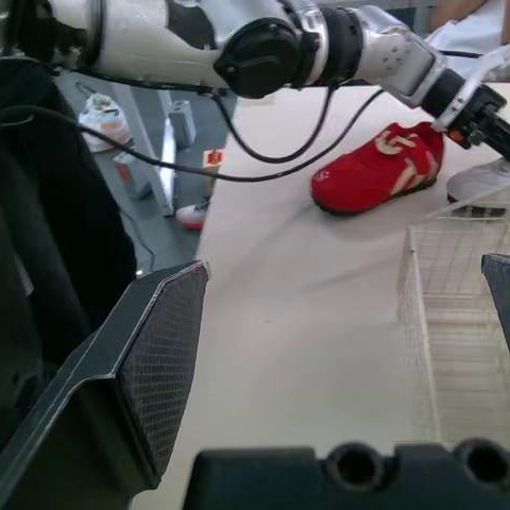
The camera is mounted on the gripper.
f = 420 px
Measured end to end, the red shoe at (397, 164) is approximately 15 cm.
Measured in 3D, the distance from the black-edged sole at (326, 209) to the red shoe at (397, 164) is 9 cm.
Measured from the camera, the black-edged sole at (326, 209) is 43 cm away.
